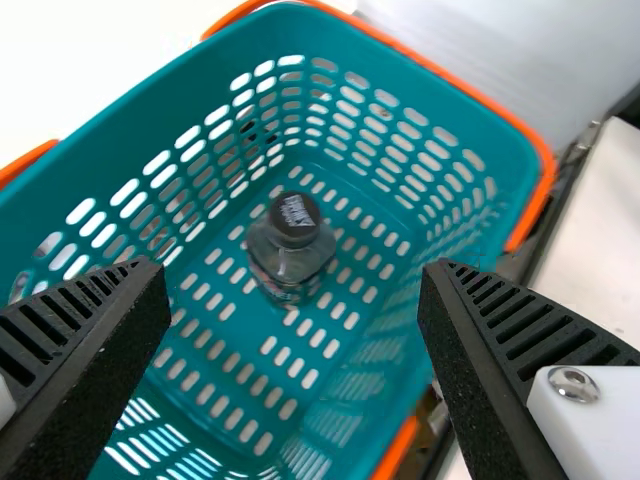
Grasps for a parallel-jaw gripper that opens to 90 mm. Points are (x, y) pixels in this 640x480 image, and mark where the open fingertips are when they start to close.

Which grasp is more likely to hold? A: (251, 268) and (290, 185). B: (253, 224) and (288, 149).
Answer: A

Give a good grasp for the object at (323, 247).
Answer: [[237, 236], [348, 237]]

